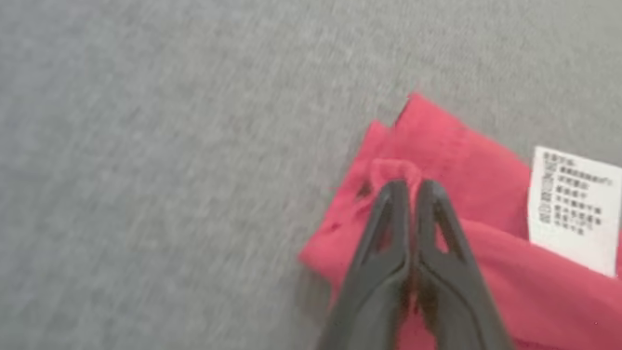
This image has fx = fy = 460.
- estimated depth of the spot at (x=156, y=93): 12.2 centimetres.
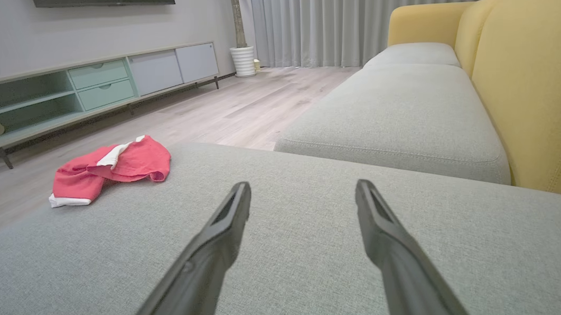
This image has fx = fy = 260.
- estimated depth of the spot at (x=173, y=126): 201.7 centimetres.
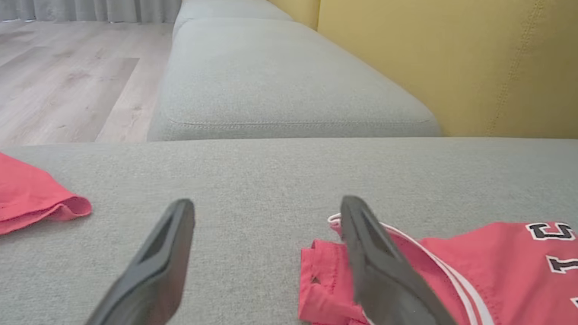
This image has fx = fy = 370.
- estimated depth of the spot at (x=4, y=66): 195.5 centimetres.
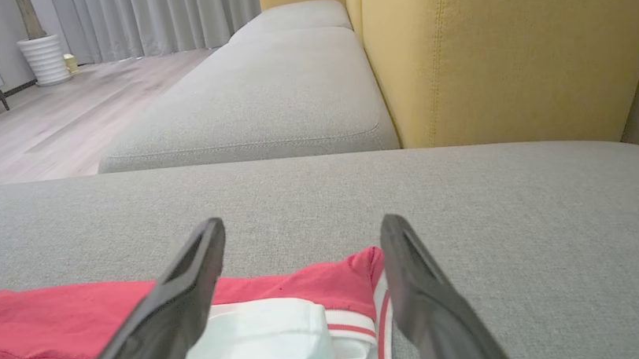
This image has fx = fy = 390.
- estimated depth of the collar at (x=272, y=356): 19.9 centimetres.
